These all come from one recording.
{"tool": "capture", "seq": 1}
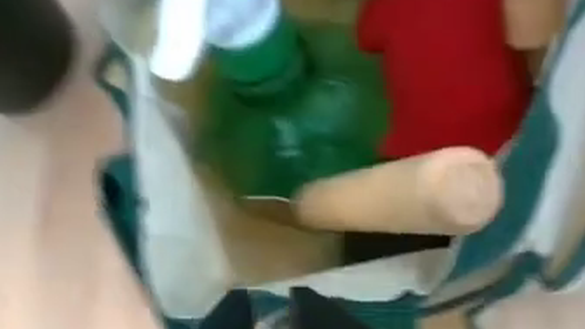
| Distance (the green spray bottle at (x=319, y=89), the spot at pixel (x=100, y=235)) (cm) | 16.1 |
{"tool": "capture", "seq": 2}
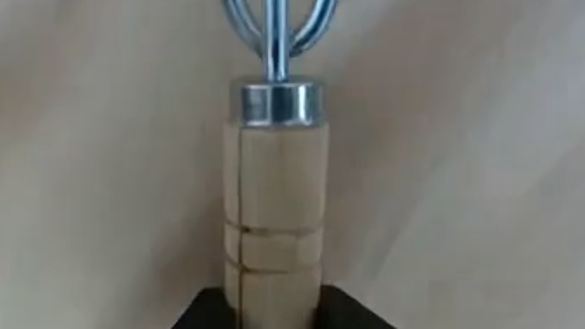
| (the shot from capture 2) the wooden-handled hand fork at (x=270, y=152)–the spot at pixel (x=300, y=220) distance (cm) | 1.2 |
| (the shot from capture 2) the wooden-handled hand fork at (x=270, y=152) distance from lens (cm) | 8.5 |
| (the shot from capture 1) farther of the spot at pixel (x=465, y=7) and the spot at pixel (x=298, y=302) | spot at pixel (x=465, y=7) |
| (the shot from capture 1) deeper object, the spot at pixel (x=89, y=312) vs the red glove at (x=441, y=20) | spot at pixel (x=89, y=312) |
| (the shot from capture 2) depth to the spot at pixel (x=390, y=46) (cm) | 10.1 |
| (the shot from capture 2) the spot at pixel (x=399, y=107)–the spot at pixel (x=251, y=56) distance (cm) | 2.8 |
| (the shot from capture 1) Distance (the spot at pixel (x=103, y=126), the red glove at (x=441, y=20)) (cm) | 20.9 |
